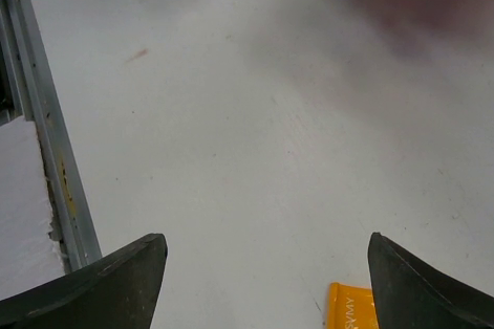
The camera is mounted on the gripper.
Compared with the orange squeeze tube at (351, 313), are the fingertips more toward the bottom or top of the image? The fingertips are nearer the top of the image than the orange squeeze tube at (351, 313).
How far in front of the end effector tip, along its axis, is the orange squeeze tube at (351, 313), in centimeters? 4.4 centimeters forward.
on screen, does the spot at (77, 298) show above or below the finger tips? In the image, the spot at (77, 298) is below the finger tips.
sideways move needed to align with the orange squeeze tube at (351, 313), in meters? My estimate is 0.056 meters right.
